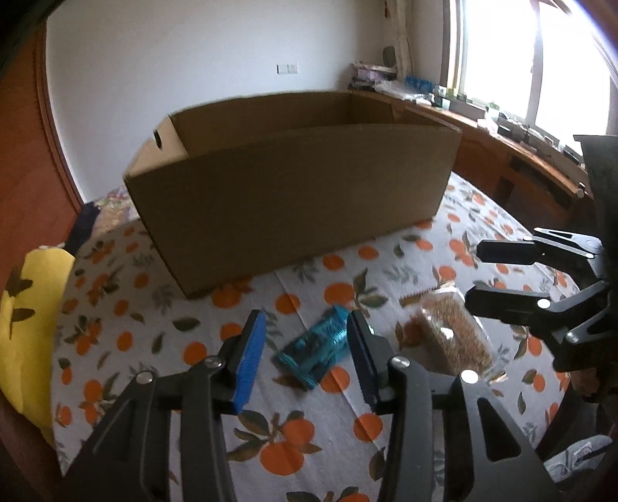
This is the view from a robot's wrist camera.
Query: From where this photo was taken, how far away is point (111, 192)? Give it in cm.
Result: 82.3 cm.
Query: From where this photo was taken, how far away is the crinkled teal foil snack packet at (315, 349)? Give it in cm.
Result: 15.5 cm.
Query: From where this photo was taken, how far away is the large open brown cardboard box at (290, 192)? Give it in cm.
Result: 16.2 cm.
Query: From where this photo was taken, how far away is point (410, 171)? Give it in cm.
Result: 19.8 cm.
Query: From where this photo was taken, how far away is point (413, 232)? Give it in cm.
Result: 25.8 cm.
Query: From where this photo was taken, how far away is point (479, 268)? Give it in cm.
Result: 21.8 cm.
